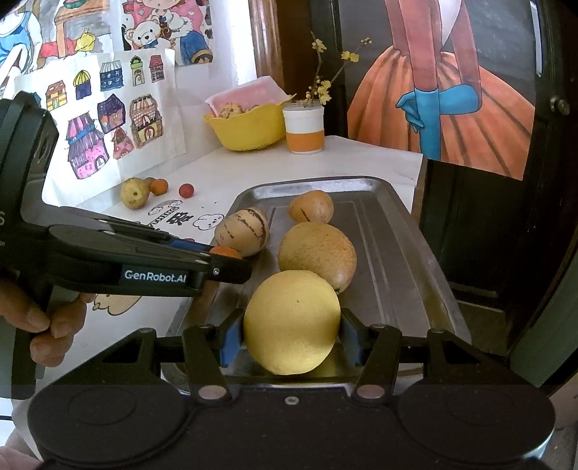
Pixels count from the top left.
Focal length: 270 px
**Question:** To push the bigger yellow-green oval fruit located at (293, 312) away from the small round orange fruit located at (159, 186), which side of the bigger yellow-green oval fruit located at (293, 312) does my hand go on, right or left, from the camera's view?
[A] left
[B] right
**Answer:** [A] left

**Question:** Sorting items by how far they are from the camera, farthest first, does the small round orange fruit located at (159, 186) come after the bigger yellow-green oval fruit located at (293, 312)?
[A] yes
[B] no
**Answer:** [B] no

**Question:** Moving the small round orange fruit located at (159, 186) and the bigger yellow-green oval fruit located at (293, 312) only sideways so that one eclipses the other as seen from the camera, which gets eclipsed, the bigger yellow-green oval fruit located at (293, 312) or the small round orange fruit located at (159, 186)?
[A] the small round orange fruit
[B] the bigger yellow-green oval fruit
**Answer:** [A] the small round orange fruit

